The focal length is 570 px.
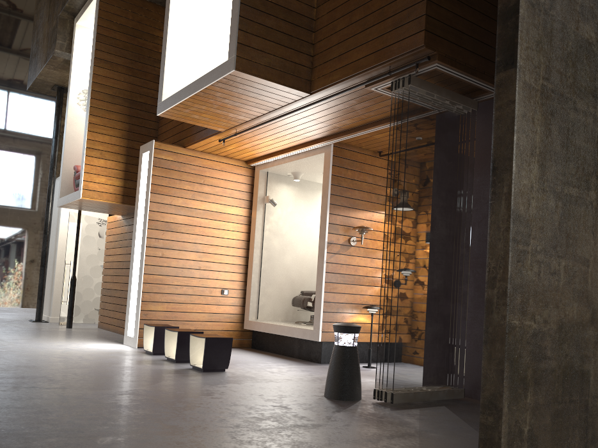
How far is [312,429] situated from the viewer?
12.7 ft

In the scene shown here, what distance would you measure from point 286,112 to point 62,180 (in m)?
5.37

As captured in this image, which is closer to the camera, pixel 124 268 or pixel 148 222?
pixel 148 222

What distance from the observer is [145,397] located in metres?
4.59

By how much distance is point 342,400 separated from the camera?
16.5 ft

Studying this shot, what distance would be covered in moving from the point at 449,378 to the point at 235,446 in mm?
2731

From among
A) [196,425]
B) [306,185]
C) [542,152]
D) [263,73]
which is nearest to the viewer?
[542,152]

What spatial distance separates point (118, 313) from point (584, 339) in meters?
8.60

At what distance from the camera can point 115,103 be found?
9423 mm

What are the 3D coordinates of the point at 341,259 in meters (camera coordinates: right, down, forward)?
(0.58, 0.50, 7.80)

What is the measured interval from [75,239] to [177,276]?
351 cm

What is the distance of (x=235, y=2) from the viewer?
18.9 feet

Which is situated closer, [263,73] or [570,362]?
[570,362]

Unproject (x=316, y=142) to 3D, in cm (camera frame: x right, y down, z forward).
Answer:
(24, -111, 783)

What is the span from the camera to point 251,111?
6.83 m

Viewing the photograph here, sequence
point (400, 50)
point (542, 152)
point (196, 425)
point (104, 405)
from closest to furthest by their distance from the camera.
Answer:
point (542, 152), point (196, 425), point (104, 405), point (400, 50)

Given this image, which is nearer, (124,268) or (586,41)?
(586,41)

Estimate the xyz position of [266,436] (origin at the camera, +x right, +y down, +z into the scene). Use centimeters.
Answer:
(-21, 137, 356)

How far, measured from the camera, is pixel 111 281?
1095cm

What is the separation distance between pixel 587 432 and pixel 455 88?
343 centimetres

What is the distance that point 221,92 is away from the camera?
20.6ft

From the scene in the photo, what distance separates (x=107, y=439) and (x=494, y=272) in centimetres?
247

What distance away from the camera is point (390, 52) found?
518cm
